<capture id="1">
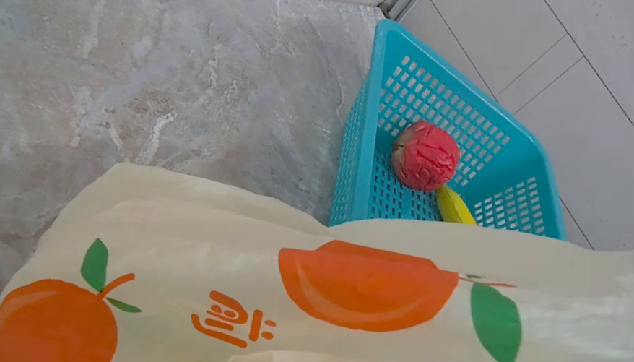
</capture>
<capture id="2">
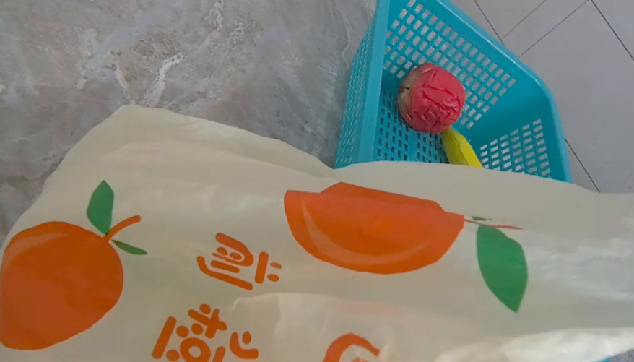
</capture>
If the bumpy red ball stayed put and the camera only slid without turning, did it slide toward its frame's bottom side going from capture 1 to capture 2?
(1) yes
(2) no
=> 1
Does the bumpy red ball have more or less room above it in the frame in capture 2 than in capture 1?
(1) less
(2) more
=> 1
